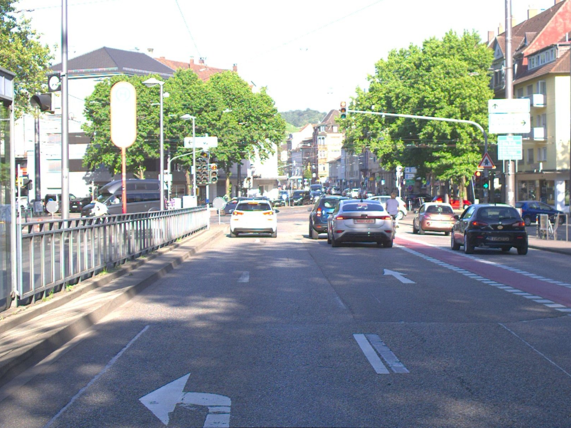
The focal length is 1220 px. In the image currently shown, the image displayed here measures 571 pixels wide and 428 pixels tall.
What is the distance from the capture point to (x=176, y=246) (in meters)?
33.0

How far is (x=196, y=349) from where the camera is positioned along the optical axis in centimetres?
1247

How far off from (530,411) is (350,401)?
1339mm

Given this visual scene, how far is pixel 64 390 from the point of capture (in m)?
9.78

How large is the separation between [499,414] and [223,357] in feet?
12.2

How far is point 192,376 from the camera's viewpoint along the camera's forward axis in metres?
10.6

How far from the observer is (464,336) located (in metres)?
13.7

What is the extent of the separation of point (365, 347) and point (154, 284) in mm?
8805

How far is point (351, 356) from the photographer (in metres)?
11.8

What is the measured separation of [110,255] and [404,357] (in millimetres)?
9438

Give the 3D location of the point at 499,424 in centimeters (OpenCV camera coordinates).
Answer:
(147, 143, 839)

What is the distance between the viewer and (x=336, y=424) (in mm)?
8325

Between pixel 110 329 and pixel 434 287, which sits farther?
pixel 434 287

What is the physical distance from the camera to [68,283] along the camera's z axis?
16.5 meters

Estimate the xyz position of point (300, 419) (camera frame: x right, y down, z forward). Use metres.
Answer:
(0.10, 1.43, 8.53)

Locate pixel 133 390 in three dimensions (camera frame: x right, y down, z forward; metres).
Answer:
(-1.20, 1.39, 9.69)

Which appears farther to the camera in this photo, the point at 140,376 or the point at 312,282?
the point at 312,282

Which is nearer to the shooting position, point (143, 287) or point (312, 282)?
point (143, 287)

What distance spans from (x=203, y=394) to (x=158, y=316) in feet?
20.8

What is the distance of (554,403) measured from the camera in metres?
9.19

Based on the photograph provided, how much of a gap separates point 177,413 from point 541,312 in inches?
358

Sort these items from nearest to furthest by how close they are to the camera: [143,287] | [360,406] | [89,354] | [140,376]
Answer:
[360,406], [140,376], [89,354], [143,287]

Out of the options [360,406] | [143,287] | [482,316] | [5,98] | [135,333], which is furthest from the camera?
[143,287]
